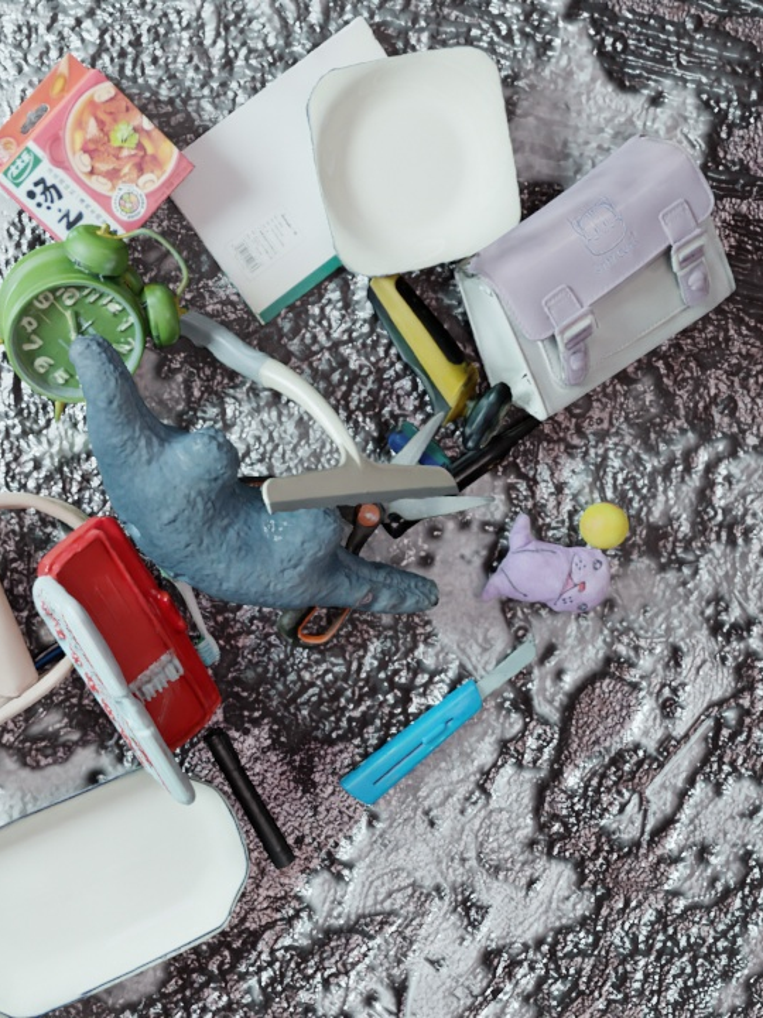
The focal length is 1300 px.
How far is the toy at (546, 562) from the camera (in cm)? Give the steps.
Edge pixels: (505, 555), (605, 599)
True size across the view ~ 9.2 cm
Apparent size = sqrt((605 - 505)**2 + (599 - 555)**2) = 109 px
Depth = focal length * true size / apparent size = 1300 * 9.2 / 109 = 109.7 cm
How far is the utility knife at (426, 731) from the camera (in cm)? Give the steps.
Edge pixels: (351, 795), (535, 643)
True size across the view ~ 20.4 cm
Apparent size = sqrt((535 - 351)**2 + (795 - 643)**2) = 239 px
Depth = focal length * true size / apparent size = 1300 * 20.4 / 239 = 111.0 cm
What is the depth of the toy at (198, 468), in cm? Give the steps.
Edge pixels: (72, 340), (432, 605)
True size across the view ~ 33.7 cm
Apparent size = sqrt((432 - 72)**2 + (605 - 340)**2) = 447 px
Depth = focal length * true size / apparent size = 1300 * 33.7 / 447 = 98.0 cm
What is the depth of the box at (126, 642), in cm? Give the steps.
Edge pixels: (37, 575), (193, 798)
True size across the view ~ 20.4 cm
Apparent size = sqrt((193 - 37)**2 + (798 - 575)**2) = 272 px
Depth = focal length * true size / apparent size = 1300 * 20.4 / 272 = 97.5 cm
